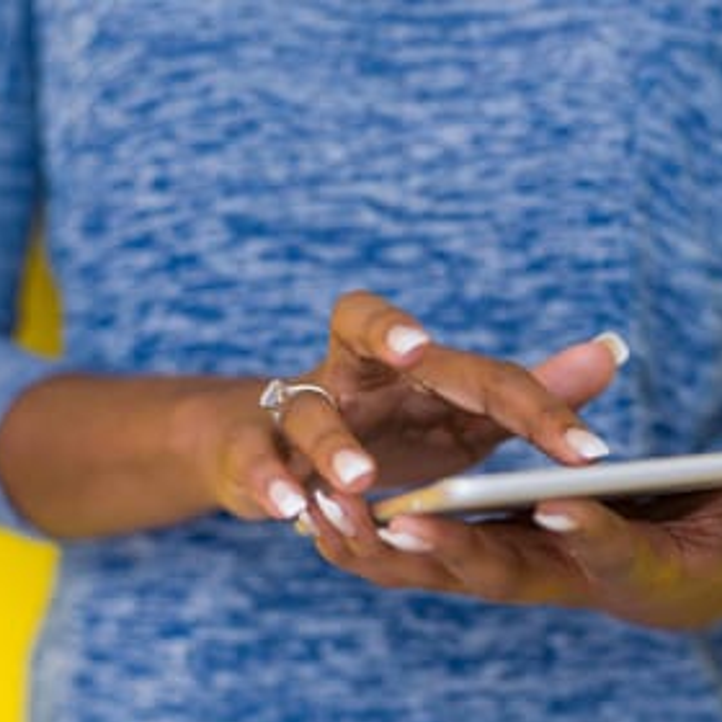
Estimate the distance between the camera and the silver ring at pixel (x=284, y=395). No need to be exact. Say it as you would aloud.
nine hundred sixty millimetres

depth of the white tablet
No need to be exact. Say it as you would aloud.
eight hundred sixty-eight millimetres

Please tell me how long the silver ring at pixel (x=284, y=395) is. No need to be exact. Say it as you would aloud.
twenty-six millimetres

